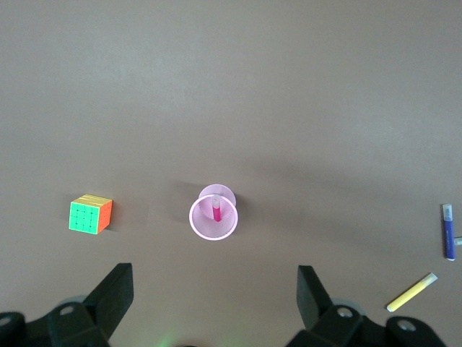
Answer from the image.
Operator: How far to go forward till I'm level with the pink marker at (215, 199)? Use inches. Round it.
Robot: Approximately 15 in.
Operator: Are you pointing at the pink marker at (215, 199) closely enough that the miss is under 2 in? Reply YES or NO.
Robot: YES
